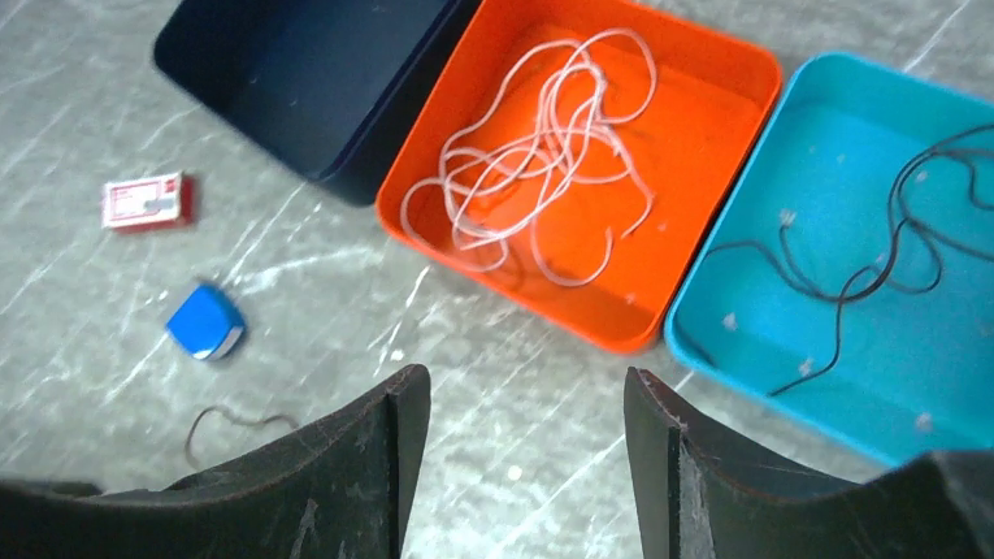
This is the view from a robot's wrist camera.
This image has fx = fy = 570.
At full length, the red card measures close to 7 centimetres.
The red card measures 4 centimetres across.
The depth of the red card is 43 centimetres.
